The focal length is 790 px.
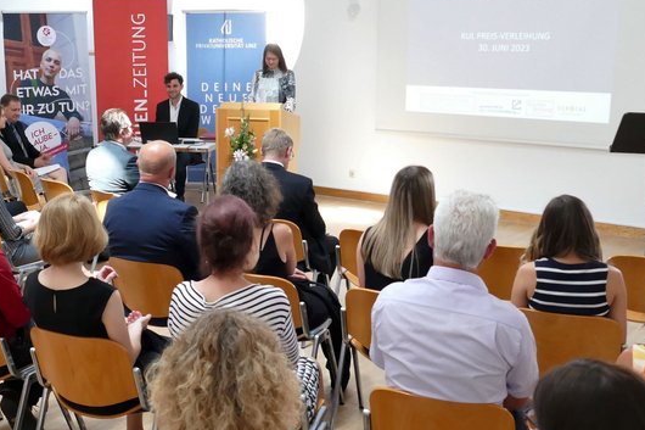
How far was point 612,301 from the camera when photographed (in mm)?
3396

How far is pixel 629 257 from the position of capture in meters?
4.16

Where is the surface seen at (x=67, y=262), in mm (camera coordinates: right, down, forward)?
(-1008, 188, 3034)

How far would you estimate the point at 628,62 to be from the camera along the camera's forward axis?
7980mm

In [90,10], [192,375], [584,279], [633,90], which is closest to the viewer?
[192,375]

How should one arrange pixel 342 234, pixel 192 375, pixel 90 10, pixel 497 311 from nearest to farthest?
pixel 192 375 < pixel 497 311 < pixel 342 234 < pixel 90 10

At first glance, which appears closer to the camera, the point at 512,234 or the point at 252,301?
the point at 252,301

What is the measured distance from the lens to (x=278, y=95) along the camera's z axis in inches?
368

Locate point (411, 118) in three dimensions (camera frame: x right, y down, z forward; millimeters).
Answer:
(1003, -1100, 9267)

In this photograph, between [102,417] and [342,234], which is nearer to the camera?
[102,417]

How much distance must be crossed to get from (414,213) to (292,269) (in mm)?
695

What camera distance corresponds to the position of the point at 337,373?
4.08 metres

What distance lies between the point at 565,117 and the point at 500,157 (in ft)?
2.68

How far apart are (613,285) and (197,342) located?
7.06 feet

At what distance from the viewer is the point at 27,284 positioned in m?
3.13

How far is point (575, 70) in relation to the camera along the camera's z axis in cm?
824

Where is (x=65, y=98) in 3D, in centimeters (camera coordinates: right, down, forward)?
(-320, -146, 956)

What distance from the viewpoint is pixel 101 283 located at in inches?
120

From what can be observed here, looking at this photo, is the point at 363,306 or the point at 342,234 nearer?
the point at 363,306

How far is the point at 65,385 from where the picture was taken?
9.93ft

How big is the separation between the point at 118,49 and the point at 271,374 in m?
8.77

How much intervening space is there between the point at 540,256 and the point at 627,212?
5194mm

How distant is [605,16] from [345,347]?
5.40m
